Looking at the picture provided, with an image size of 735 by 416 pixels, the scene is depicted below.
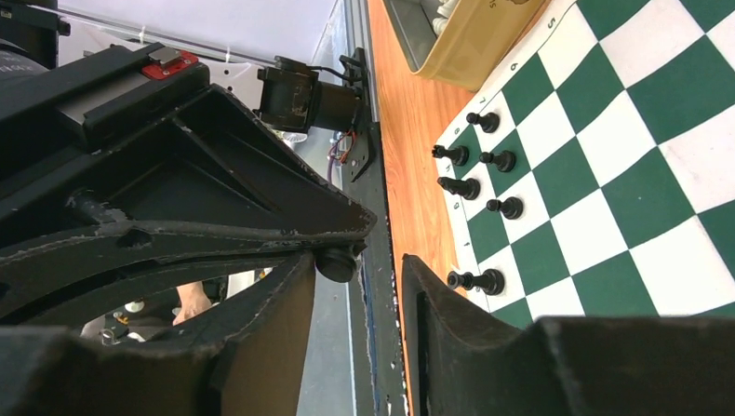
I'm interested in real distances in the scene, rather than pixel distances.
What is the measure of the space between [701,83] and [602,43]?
0.207 ft

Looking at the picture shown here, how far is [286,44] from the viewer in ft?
2.743

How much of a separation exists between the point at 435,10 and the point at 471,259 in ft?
0.833

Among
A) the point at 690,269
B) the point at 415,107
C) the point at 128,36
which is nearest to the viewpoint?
the point at 690,269

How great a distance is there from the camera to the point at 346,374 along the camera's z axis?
20.10 inches

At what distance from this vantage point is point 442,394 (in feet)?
0.195

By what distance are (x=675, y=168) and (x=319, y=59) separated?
748 mm

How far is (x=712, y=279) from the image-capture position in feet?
0.537

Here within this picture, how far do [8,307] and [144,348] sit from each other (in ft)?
0.307

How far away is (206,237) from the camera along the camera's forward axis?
0.412 ft

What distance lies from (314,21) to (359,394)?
0.677m

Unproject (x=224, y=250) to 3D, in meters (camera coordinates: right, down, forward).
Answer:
(-0.047, 0.014, 0.133)

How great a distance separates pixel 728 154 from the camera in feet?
0.538

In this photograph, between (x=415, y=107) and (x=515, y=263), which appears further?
(x=415, y=107)

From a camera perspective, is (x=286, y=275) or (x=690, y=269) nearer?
(x=286, y=275)

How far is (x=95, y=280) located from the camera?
4.84 inches

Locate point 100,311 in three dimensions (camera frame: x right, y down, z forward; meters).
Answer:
(-0.088, 0.034, 0.132)

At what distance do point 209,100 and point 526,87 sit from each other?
21.6 centimetres

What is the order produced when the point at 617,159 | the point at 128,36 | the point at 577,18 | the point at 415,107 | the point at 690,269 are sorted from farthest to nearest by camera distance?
1. the point at 128,36
2. the point at 415,107
3. the point at 577,18
4. the point at 617,159
5. the point at 690,269

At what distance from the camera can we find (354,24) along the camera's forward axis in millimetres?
651

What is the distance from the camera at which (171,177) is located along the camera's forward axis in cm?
13.9

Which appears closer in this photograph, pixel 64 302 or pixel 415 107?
pixel 64 302

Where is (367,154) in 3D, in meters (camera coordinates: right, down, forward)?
(0.000, -0.069, 0.516)
